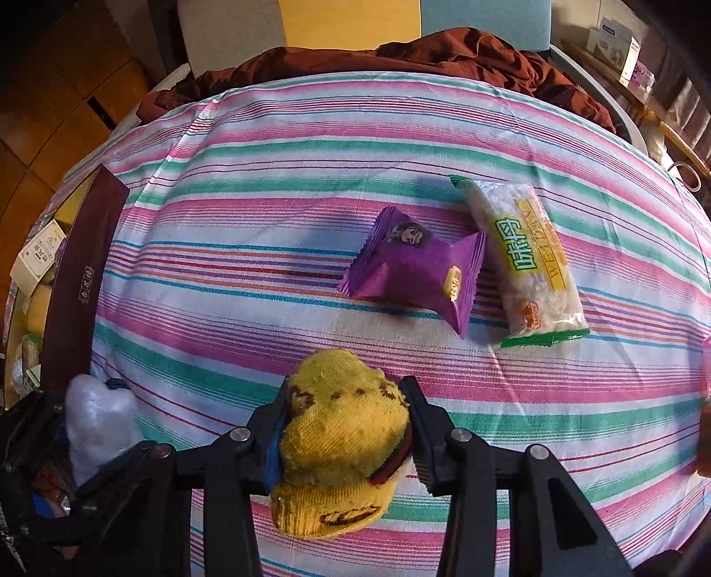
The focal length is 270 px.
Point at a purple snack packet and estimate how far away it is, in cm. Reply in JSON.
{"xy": [413, 271], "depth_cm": 10.9}
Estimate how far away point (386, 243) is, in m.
0.118
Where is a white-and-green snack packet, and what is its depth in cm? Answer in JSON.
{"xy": [529, 262], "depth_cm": 11.4}
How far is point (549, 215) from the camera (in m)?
0.142
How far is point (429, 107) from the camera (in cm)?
18.8
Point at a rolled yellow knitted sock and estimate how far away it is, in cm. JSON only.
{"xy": [342, 440], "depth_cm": 7.6}
